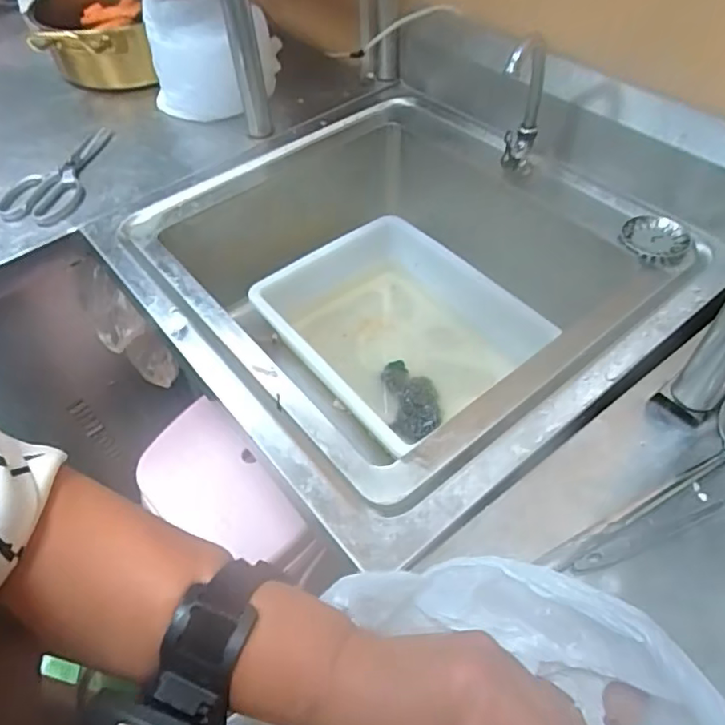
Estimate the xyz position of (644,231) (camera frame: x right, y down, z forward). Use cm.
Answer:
(33.7, -15.7, 68.3)

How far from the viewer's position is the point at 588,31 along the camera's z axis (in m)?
1.42

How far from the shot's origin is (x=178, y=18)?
2.858 ft

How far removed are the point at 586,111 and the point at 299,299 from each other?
46.3 cm

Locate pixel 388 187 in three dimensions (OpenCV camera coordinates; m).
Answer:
(0.041, -0.284, 0.924)

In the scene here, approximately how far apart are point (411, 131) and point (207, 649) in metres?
0.78

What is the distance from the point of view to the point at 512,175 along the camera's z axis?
781 millimetres

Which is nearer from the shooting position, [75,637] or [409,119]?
[75,637]

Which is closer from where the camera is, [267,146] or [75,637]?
[75,637]

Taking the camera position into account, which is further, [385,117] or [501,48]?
[385,117]

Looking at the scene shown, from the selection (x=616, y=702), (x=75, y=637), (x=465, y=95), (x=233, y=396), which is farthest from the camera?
(x=465, y=95)

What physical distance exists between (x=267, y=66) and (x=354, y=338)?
46.5cm

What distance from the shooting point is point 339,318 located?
872mm

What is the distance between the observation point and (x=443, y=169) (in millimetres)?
872

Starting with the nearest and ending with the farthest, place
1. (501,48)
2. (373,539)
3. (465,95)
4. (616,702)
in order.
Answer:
(616,702) < (373,539) < (501,48) < (465,95)

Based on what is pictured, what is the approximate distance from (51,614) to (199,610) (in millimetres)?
66

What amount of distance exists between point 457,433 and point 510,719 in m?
0.32

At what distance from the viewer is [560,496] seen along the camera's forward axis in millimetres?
485

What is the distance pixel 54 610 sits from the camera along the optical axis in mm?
260

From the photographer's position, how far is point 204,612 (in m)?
0.27

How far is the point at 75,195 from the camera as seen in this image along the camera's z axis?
2.570 ft

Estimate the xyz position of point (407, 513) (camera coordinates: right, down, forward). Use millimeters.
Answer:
(37, 126, 474)

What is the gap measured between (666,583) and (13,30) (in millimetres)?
1506
